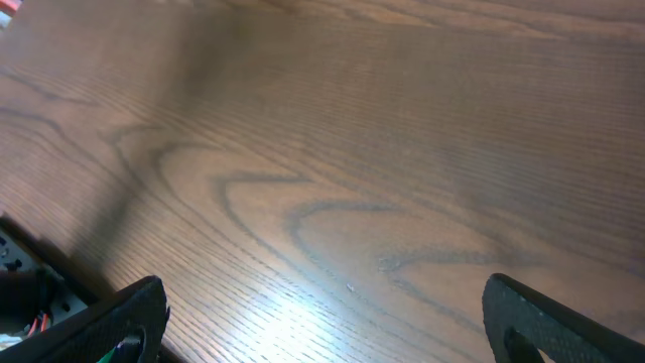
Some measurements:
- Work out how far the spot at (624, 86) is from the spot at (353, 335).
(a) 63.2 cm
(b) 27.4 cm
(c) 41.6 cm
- b
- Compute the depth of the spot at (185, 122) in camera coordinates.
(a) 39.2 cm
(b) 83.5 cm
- a
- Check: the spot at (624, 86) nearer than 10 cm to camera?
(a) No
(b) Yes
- a
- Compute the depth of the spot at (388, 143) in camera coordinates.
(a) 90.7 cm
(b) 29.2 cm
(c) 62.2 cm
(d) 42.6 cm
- b
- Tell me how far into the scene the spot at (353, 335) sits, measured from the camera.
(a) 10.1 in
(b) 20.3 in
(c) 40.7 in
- a
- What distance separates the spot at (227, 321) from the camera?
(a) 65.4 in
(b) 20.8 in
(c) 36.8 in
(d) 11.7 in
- d
